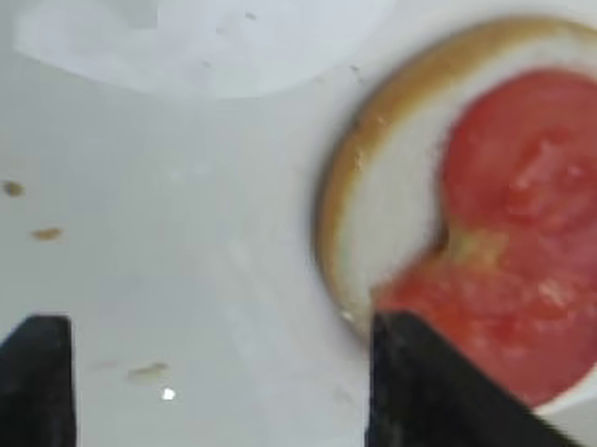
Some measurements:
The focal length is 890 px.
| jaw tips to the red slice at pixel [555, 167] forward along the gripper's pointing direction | 86 mm |
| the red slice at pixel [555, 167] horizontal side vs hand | right |
